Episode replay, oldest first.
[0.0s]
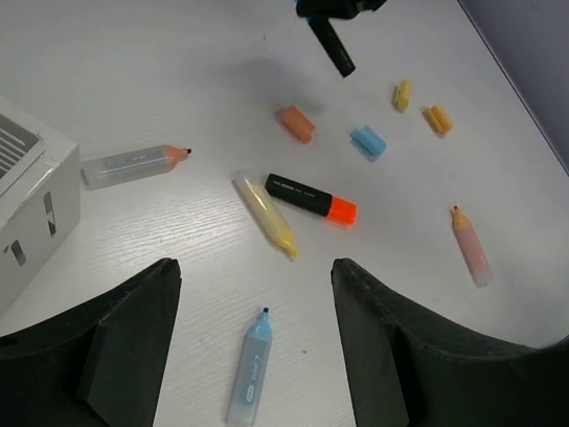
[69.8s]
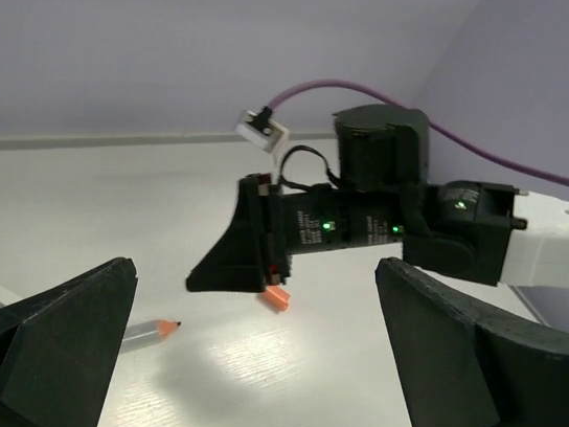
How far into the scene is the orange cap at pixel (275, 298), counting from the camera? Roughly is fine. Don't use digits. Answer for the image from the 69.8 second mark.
Twenty-two inches.
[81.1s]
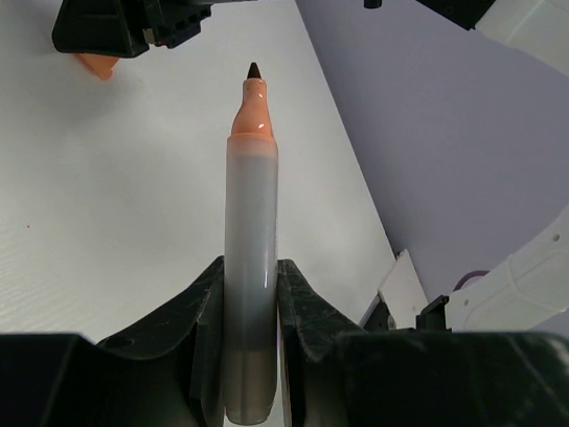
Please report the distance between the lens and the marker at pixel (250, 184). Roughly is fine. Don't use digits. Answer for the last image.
Five inches.
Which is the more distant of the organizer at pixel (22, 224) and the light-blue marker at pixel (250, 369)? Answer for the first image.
The light-blue marker.
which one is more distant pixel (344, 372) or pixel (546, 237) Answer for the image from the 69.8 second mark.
Pixel (344, 372).
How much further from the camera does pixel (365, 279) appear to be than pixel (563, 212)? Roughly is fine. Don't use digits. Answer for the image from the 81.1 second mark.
Ten inches.
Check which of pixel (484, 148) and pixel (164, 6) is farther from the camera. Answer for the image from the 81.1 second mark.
Pixel (484, 148).
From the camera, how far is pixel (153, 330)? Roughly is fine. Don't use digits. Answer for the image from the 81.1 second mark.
Three inches.
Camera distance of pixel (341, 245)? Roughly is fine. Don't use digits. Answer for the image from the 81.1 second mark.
Twenty-three inches.
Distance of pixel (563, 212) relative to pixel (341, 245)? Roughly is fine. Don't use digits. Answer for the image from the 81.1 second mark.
Eleven inches.
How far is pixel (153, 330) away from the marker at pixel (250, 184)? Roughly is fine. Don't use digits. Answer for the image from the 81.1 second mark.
Two inches.
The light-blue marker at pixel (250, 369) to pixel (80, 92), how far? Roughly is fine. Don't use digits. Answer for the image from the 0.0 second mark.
Twelve inches.
